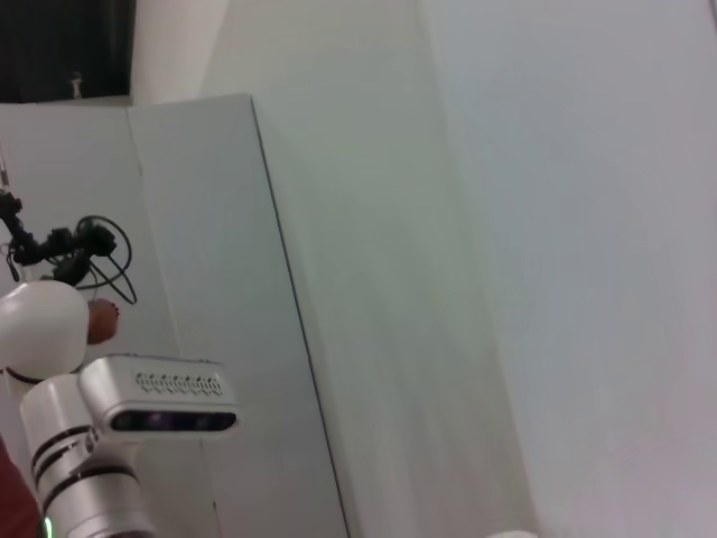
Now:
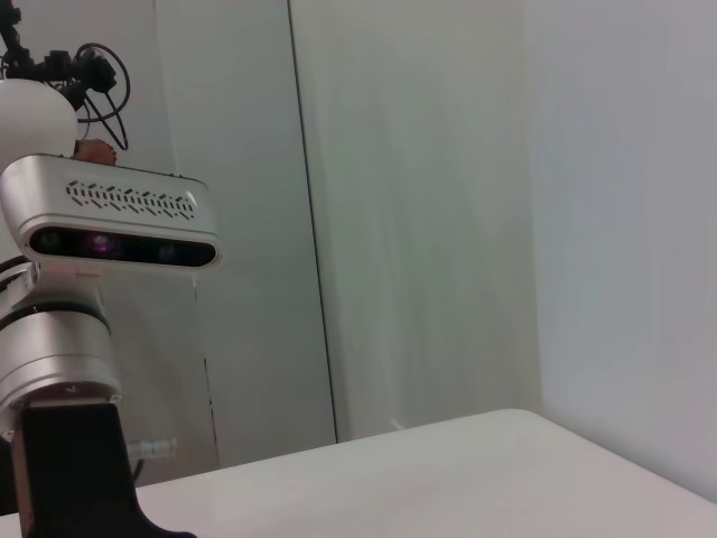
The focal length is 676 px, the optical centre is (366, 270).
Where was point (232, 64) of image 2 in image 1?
[219, 215]
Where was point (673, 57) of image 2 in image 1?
[590, 200]
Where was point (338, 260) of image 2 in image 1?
[336, 386]
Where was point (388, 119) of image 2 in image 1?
[365, 253]
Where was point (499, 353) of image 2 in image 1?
[495, 466]
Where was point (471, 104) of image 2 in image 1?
[435, 238]
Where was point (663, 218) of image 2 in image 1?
[608, 335]
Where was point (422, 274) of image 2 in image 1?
[415, 393]
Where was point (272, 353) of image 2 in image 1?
[281, 486]
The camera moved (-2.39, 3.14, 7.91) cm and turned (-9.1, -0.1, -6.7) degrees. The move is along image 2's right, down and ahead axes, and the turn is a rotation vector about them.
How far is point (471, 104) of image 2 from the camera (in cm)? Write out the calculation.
Same point in image 1: (435, 238)
Lens distortion: small
Without the rotation = (435, 238) rotated by (9.1, 0.1, 6.7) degrees = (447, 137)
Parallax in y = 137 − 104 = 33 px
Pixels from centre = 137 − 270 = -133 px
Depth = (focal length × move down − pixels from centre × move ahead) ÷ parallax = (676 × 3.14 − (-133) × 7.91) ÷ 33 = (2122.64 − (-1052.03)) ÷ 33 = 3174.67 ÷ 33 = 96.2 cm
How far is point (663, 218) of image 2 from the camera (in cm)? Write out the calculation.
Same point in image 1: (608, 335)
Lens distortion: small
Without the rotation = (608, 335) rotated by (9.1, 0.1, 6.7) degrees = (605, 255)
Parallax in x = 605 − 663 = -58 px
Pixels from centre = 605 − 366 = 239 px
Depth = (focal length × move right − pixels from centre × move ahead) ÷ parallax = (676 × (-2.39) − 239 × 7.91) ÷ (-58) = (-1615.64 − 1890.49) ÷ (-58) = -3506.13 ÷ (-58) = 60.5 cm
